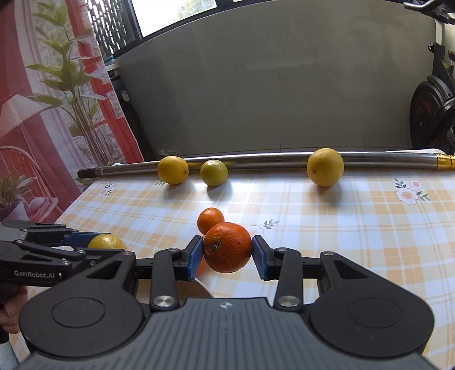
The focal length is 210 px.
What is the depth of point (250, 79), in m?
1.185
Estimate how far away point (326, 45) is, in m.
0.898
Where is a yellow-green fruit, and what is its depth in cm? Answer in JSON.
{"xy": [326, 165], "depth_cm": 26.7}
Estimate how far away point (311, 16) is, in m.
0.814
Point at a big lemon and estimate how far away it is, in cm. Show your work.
Location: (173, 168)
Opposite edges: (173, 156), (173, 184)
Size in pixels = 184 - 156 = 28 px
Physical size ≈ 5.3 cm
Distance from the camera = focal length * physical size / size in pixels = 210 * 5.3 / 28 = 39.8 cm
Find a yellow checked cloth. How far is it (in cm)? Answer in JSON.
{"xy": [391, 220], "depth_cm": 20.8}
